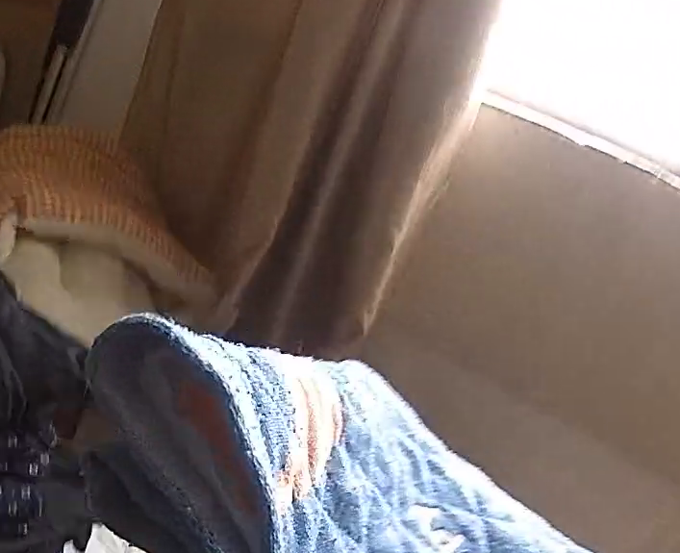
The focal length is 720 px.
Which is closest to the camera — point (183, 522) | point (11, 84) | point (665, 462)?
point (183, 522)

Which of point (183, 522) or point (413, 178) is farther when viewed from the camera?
point (413, 178)

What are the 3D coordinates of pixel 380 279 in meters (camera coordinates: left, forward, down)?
(-0.065, 1.157, 0.004)

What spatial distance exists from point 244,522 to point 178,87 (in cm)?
145.7

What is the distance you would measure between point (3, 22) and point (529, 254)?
1.304 metres

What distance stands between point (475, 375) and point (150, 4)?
3.514ft

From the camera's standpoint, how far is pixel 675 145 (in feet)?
3.864

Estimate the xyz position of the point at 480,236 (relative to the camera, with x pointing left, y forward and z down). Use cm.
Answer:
(-24.7, 125.5, -7.5)

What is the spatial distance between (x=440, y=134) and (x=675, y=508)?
76.2 cm

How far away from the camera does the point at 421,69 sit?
1.147m

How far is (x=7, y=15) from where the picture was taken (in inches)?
60.30

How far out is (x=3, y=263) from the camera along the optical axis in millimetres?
984

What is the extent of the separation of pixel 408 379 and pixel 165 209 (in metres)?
0.603

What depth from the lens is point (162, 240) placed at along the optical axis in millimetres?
1241

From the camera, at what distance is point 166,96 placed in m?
1.487

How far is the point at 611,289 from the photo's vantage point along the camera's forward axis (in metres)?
1.176

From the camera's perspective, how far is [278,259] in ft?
4.191

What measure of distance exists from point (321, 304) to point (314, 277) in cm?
5.5

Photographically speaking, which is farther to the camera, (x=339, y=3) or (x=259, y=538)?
(x=339, y=3)

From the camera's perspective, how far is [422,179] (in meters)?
1.162

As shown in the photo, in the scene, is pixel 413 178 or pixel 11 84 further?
pixel 11 84

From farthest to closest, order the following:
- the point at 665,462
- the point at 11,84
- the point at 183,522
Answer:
the point at 11,84, the point at 665,462, the point at 183,522

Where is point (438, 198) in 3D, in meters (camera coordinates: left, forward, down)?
(-0.175, 1.275, -0.141)
